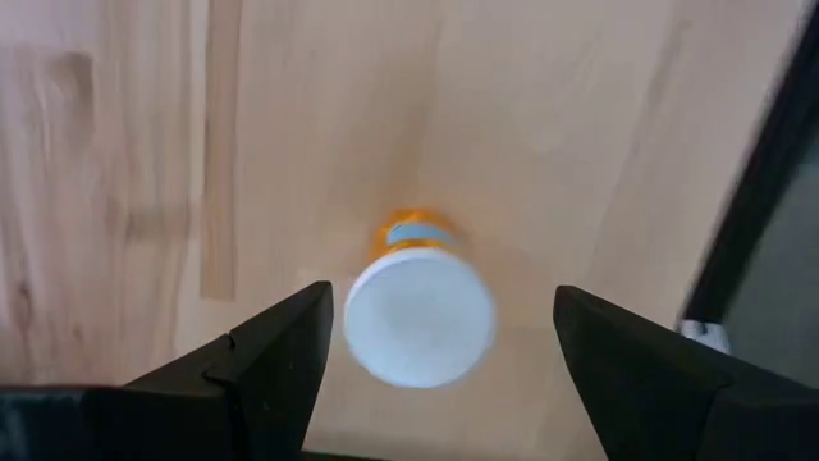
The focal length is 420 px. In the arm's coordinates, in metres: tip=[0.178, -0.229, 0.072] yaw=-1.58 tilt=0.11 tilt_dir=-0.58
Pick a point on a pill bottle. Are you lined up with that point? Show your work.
Pill bottle: at (419, 311)
Going straight down, the gripper lands at: (443, 286)
Error right in the picture ≈ -0.007 m
Error up in the picture ≈ -0.008 m
Picture right, in the arm's axes = (cos(yaw), sin(yaw)) = (cos(-1.58), sin(-1.58)) = (-0.009, -1.000)
Picture up, in the arm's axes = (-sin(yaw), cos(yaw)) = (1.000, -0.009)
Move = error right * picture right + error up * picture up = -0.007 * (-0.009, -1.000) + (-0.008) * (1.000, -0.009) = (-0.008, 0.007) m
New position = tip + move = (0.178, -0.229) + (-0.008, 0.007) = (0.170, -0.222) m
Length of the move = sqrt((-0.008)^2 + 0.007^2) = 0.011 m
Lined up (within 0.02 m)? 0.011 < 0.02, so yes
